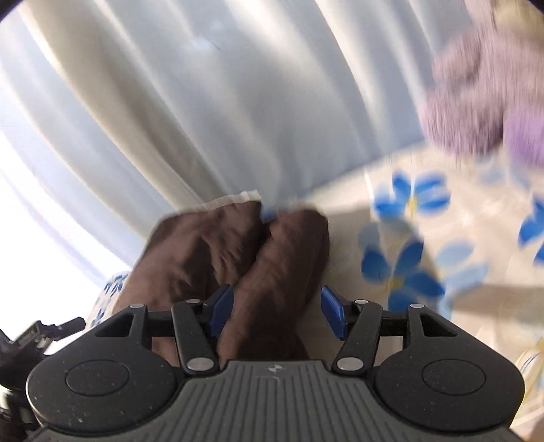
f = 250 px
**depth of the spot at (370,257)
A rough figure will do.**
11 inches

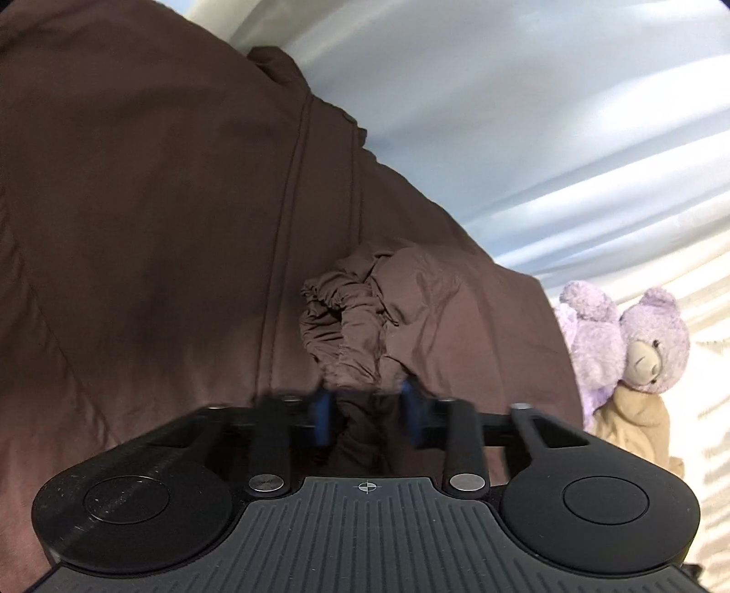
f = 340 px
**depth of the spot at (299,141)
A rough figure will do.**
8 inches

